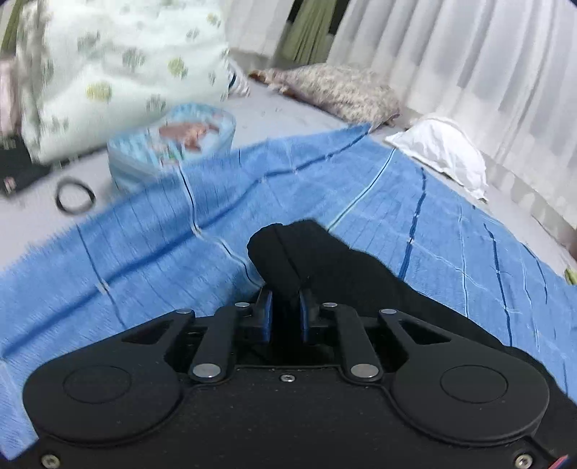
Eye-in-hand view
what's the real distance the point at (202, 421) to the point at (152, 183)
(in inches) 8.5 in
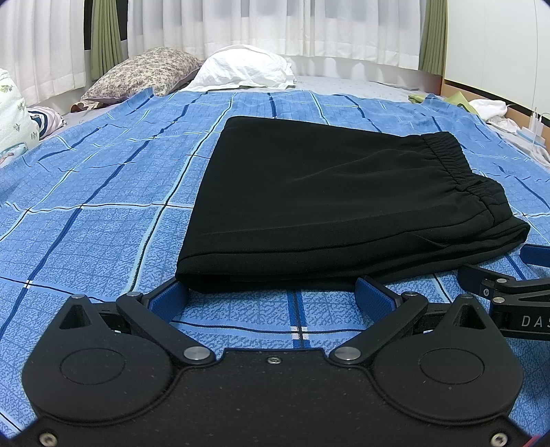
what's the real distance the point at (163, 210) to the point at (337, 53)
(in inches) 63.7 in
